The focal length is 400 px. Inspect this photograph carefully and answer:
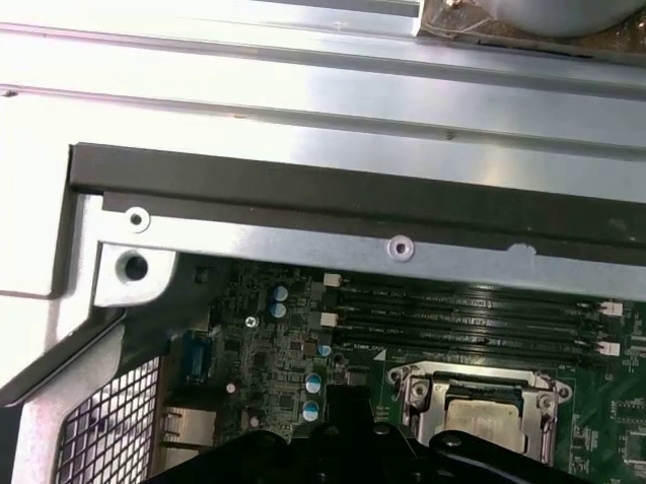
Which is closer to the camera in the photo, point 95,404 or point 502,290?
point 95,404

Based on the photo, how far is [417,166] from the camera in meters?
0.254

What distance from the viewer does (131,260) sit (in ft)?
0.261

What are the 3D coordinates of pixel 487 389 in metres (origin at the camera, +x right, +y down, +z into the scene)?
(0.089, 0.080, 0.217)

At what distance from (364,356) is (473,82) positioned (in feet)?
0.602

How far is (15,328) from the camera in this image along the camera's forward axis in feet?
0.248

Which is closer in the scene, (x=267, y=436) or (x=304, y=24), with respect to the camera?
(x=267, y=436)

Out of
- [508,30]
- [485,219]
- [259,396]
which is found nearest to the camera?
[485,219]

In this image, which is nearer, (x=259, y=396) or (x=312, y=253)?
(x=312, y=253)

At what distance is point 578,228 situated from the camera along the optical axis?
7.5cm

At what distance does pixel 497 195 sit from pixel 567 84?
9.45 inches

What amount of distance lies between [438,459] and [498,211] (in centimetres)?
6.8

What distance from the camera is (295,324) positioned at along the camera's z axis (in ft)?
0.720

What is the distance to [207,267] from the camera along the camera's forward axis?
14.2 centimetres

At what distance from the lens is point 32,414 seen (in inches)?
3.45

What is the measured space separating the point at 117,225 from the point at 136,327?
0.035 m

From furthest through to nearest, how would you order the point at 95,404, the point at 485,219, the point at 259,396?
the point at 259,396 → the point at 95,404 → the point at 485,219

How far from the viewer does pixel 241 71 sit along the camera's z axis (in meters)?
0.253

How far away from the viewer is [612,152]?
0.843 ft

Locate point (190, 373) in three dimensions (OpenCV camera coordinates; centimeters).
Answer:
(-6.9, 6.9, 20.8)

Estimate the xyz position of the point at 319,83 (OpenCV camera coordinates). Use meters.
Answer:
(-0.002, -0.099, 0.254)

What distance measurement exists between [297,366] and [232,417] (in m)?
0.045

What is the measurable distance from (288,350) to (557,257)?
16.8 cm
